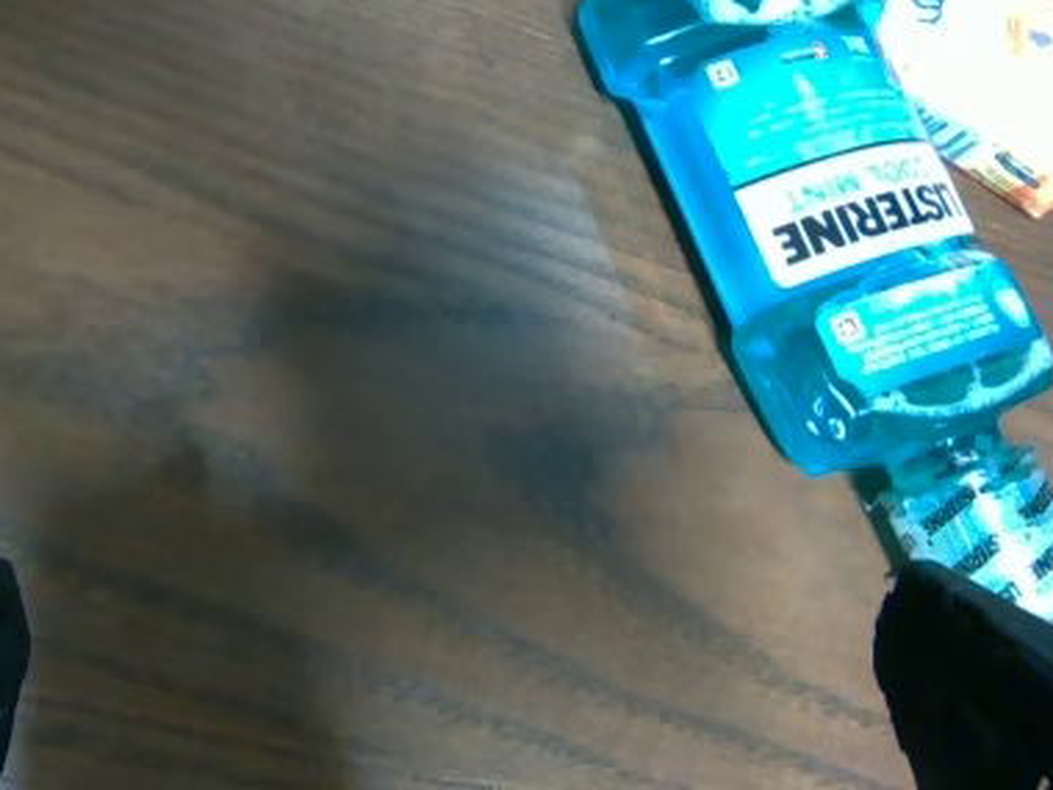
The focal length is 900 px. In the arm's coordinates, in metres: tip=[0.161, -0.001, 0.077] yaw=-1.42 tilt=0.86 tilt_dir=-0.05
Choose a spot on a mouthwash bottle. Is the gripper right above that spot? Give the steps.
Mouthwash bottle: pixel (890, 347)
Spot straight below the gripper: (334, 630)
Error right in the image ≈ 0.108 m
Error up in the image ≈ 0.056 m
Image right, in the arm's axes = (cos(yaw), sin(yaw)) = (cos(-1.42), sin(-1.42)) = (0.150, -0.989)
Image up, in the arm's axes = (-sin(yaw), cos(yaw)) = (0.989, 0.150)
Move = error right × image right + error up × image up = 0.108 × (0.150, -0.989) + 0.056 × (0.989, 0.150) = (0.072, -0.098) m
Goal = tip + move = (0.161, -0.001) + (0.072, -0.098) = (0.233, -0.099) m
Length of the move = √(0.072² + (-0.098)²) = 0.122 m
Lined up (within 0.02 m)? 0.122 ≥ 0.02, so no
